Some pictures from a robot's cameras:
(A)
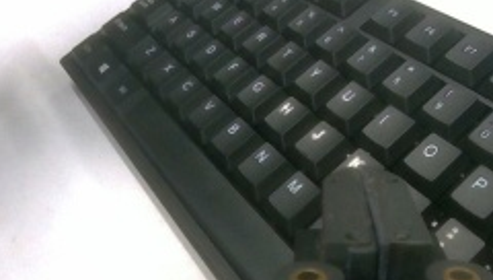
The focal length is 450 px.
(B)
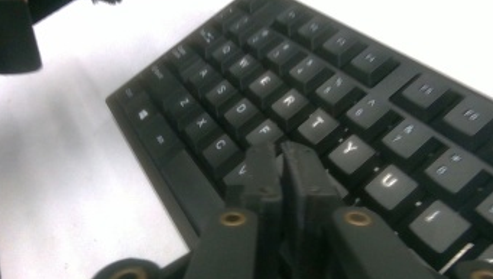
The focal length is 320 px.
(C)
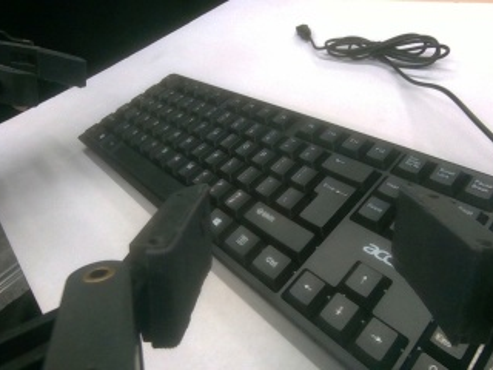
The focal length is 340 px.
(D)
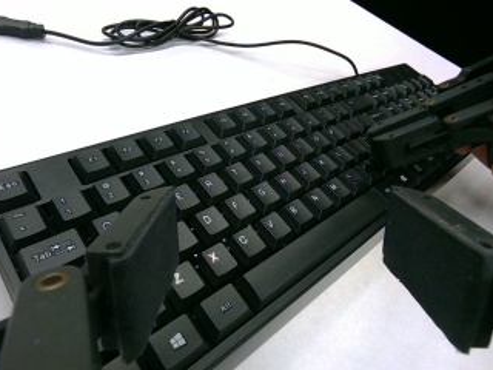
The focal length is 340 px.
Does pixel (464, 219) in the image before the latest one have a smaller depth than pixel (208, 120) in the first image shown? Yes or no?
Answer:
Yes
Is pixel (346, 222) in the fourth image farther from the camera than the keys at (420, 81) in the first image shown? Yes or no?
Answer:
Yes
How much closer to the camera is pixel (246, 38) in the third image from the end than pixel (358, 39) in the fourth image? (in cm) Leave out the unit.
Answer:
28.1
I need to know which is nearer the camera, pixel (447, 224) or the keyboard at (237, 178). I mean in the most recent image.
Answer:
pixel (447, 224)
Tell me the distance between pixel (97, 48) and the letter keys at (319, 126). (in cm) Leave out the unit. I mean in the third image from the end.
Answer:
21.2
